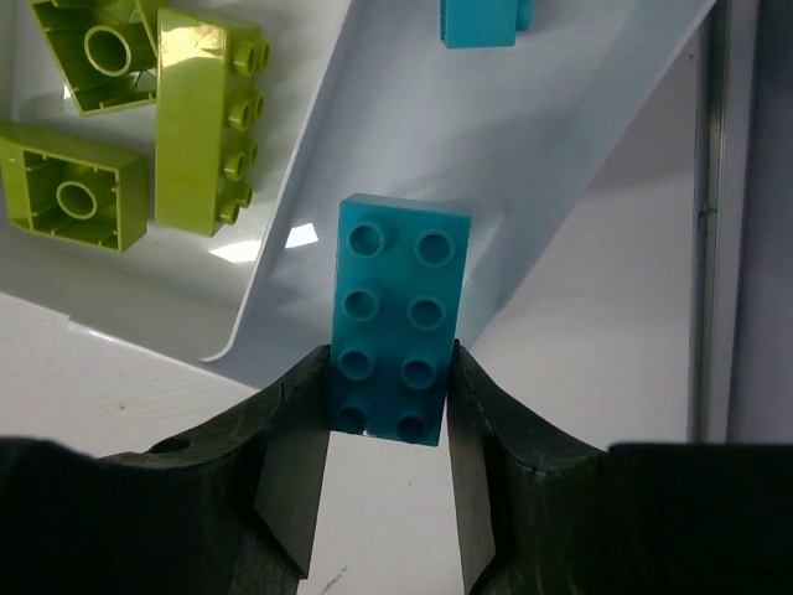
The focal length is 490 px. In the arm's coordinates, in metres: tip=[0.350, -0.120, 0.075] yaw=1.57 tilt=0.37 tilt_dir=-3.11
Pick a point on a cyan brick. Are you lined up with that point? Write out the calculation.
Cyan brick: pixel (395, 310)
Where the gripper would land: (388, 355)
Error right in the image ≈ 0.004 m
Error up in the image ≈ 0.026 m
Image right, in the arm's axes = (cos(yaw), sin(yaw)) = (cos(1.57), sin(1.57)) = (0.001, 1.000)
Image up, in the arm's axes = (-sin(yaw), cos(yaw)) = (-1.000, 0.001)
Move = error right × image right + error up × image up = 0.004 × (0.001, 1.000) + 0.026 × (-1.000, 0.001) = (-0.026, 0.004) m
Goal = tip + move = (0.350, -0.120) + (-0.026, 0.004) = (0.324, -0.116) m
Distance to move = √((-0.026)² + 0.004²) = 0.026 m
Lined up (within 0.02 m)? 0.026 ≥ 0.02, so no
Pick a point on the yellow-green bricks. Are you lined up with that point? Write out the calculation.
Yellow-green bricks: pixel (205, 118)
Where the gripper would land: (388, 355)
Error right in the image ≈ -0.053 m
Error up in the image ≈ 0.066 m
Image right, in the arm's axes = (cos(yaw), sin(yaw)) = (cos(1.57), sin(1.57)) = (0.001, 1.000)
Image up, in the arm's axes = (-sin(yaw), cos(yaw)) = (-1.000, 0.001)
Move = error right × image right + error up × image up = -0.053 × (0.001, 1.000) + 0.066 × (-1.000, 0.001) = (-0.066, -0.053) m
Goal = tip + move = (0.350, -0.120) + (-0.066, -0.053) = (0.284, -0.173) m
Distance to move = √((-0.066)² + (-0.053)²) = 0.085 m
Lined up (within 0.02 m)? 0.085 ≥ 0.02, so no
